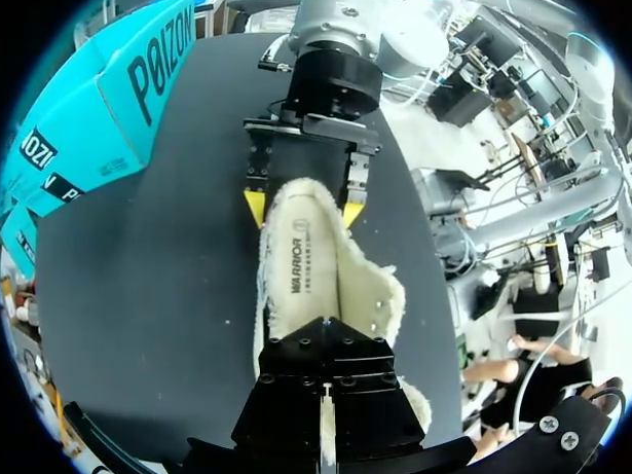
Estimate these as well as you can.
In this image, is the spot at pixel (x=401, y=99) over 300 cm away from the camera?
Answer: No.
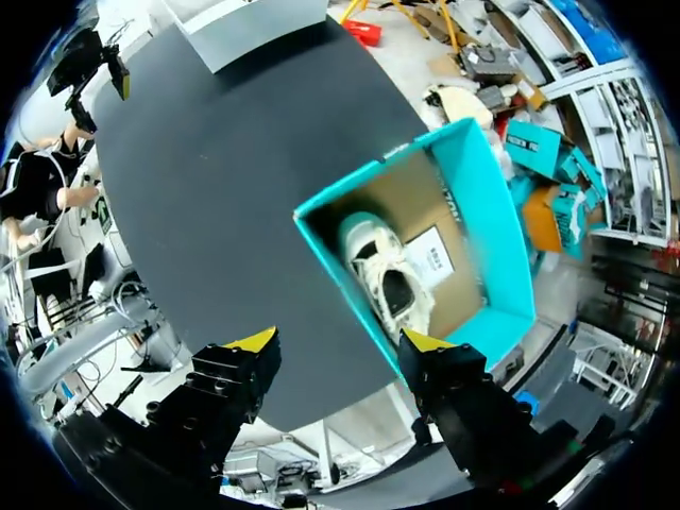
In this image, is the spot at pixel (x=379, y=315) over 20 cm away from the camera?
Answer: Yes.
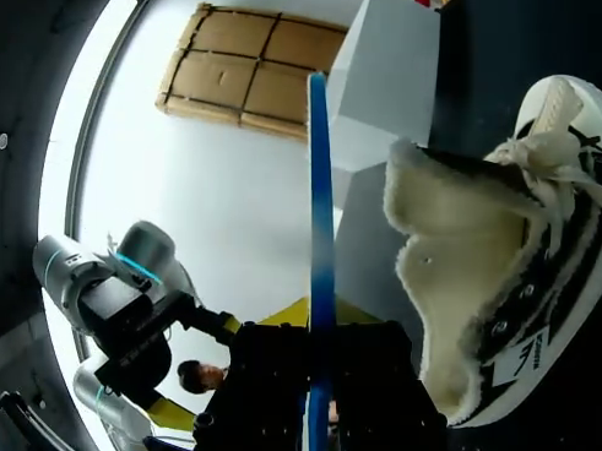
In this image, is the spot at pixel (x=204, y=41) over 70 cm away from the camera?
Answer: Yes.
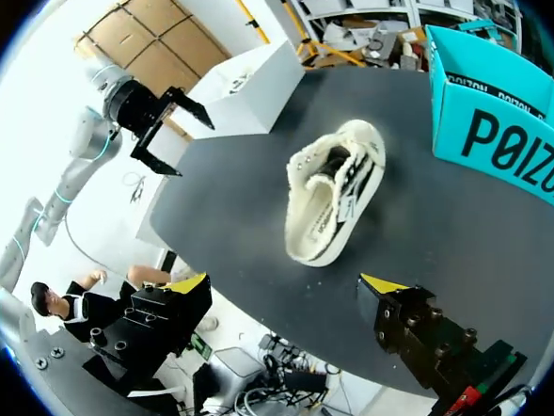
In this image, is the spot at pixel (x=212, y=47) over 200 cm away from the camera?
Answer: No.
